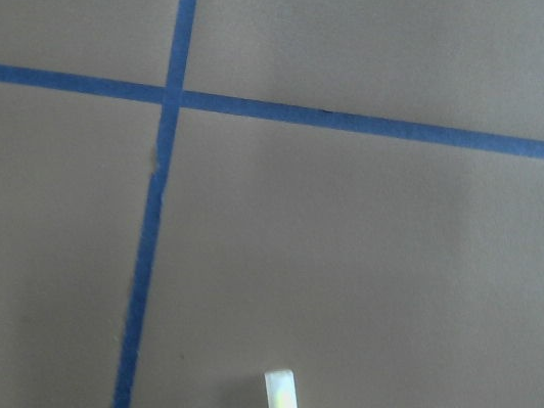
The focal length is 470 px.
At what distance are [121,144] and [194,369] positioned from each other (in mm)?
144

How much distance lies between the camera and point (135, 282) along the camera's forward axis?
0.927ft

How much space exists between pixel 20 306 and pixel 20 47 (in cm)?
15.9

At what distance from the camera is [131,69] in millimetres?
290

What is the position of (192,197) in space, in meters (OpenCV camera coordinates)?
(-0.048, -0.004, 0.286)

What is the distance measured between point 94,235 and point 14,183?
0.058m

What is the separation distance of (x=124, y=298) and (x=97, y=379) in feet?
0.170

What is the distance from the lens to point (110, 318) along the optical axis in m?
0.281

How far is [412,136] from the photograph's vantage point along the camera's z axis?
29.2 centimetres

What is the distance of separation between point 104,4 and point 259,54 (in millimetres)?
100

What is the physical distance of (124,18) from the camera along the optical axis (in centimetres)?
29.1

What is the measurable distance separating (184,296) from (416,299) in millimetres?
141

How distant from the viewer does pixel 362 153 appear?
0.290 metres

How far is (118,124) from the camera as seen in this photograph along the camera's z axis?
0.287 meters

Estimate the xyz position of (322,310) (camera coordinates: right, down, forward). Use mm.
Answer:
(31, 65, 285)

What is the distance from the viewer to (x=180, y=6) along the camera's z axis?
0.293m

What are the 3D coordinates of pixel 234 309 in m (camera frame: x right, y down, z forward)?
(-0.023, 0.064, 0.284)

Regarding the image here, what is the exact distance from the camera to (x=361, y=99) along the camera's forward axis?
293 mm
